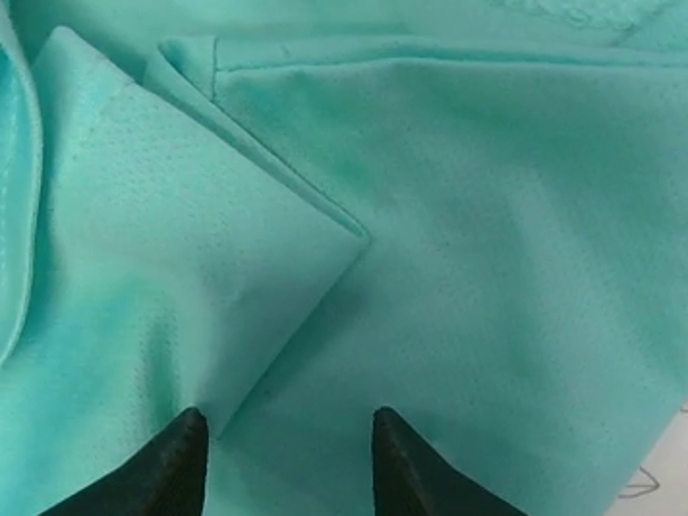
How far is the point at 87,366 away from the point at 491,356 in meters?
0.08

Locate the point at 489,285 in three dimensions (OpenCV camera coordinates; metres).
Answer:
(0.026, 0.005, 0.137)

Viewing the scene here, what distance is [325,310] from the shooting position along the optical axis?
145mm

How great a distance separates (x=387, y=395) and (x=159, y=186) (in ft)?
0.19

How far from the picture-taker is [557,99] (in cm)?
12.5

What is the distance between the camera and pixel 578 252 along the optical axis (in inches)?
5.19

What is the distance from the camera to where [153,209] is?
0.454 feet

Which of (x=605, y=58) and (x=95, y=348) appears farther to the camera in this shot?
(x=95, y=348)

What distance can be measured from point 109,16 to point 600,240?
0.341 ft

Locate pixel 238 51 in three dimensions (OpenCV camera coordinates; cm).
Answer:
(-2.0, -3.8, 14.2)

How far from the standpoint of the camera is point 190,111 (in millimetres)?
142

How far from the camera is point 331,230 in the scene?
5.49 inches

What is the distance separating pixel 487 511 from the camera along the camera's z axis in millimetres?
91

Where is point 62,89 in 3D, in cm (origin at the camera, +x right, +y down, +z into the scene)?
(-5.0, -3.0, 13.5)

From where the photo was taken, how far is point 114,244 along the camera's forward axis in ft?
0.46

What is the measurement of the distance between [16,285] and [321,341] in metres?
0.06

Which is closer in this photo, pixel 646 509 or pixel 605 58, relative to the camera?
pixel 605 58

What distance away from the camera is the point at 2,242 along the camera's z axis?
143 millimetres

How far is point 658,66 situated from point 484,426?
6.7cm

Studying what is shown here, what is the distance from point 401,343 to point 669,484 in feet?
0.19

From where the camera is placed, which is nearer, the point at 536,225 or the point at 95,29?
the point at 536,225
